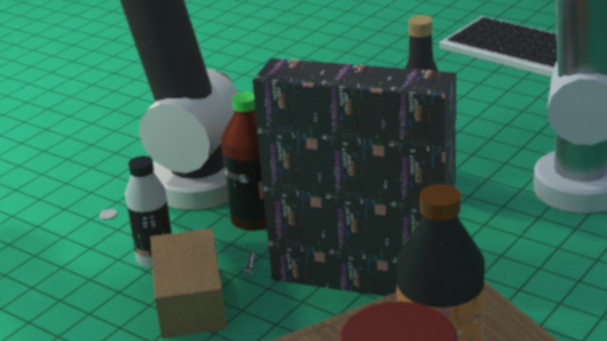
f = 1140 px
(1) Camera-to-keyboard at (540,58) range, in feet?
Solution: 6.0 ft.
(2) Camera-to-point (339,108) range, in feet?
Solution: 4.0 ft.
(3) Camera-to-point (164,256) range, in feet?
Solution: 4.4 ft.
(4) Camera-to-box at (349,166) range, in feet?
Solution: 4.1 ft.
